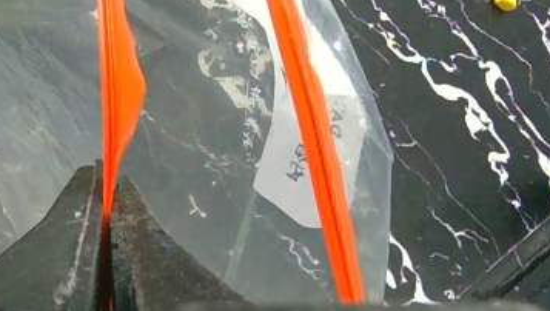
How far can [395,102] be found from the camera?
0.488 m

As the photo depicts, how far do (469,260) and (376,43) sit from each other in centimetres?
15.7

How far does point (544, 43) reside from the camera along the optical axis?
0.571 meters

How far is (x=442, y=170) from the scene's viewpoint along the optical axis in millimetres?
486

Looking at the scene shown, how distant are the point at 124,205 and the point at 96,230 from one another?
0.011 meters

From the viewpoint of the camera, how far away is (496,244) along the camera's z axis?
1.588ft

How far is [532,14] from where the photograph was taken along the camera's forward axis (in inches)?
22.71

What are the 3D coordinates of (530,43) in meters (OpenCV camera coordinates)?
(0.191, -0.088, 0.564)

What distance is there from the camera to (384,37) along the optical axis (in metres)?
0.504

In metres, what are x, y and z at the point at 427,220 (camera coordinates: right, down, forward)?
(0.094, 0.041, 0.466)

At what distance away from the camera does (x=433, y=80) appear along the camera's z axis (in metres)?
0.509

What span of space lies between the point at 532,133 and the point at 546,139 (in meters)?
0.012

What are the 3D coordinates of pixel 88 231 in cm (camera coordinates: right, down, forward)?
(-3.0, 1.2, 10.4)

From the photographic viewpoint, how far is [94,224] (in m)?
0.108

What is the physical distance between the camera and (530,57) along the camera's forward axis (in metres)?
0.559
